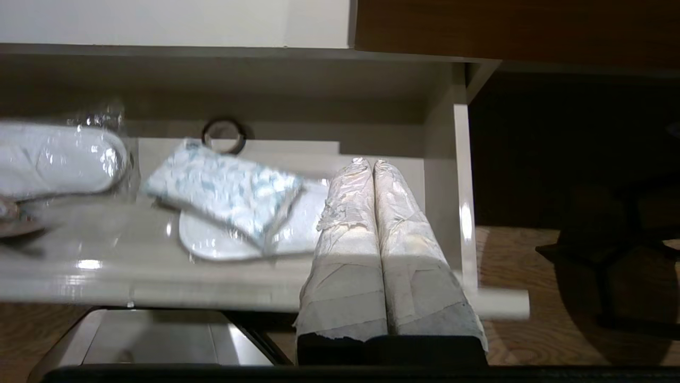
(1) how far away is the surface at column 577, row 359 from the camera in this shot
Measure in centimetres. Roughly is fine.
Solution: 89 cm
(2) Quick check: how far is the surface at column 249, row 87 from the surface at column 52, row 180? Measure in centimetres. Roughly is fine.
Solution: 31 cm
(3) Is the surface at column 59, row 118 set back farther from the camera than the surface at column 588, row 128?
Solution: no
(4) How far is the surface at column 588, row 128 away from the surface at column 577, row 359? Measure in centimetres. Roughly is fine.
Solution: 67 cm
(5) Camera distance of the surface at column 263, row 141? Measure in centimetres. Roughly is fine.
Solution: 54 cm
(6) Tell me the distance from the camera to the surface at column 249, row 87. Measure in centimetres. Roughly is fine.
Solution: 51 cm
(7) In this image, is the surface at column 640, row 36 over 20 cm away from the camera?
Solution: yes
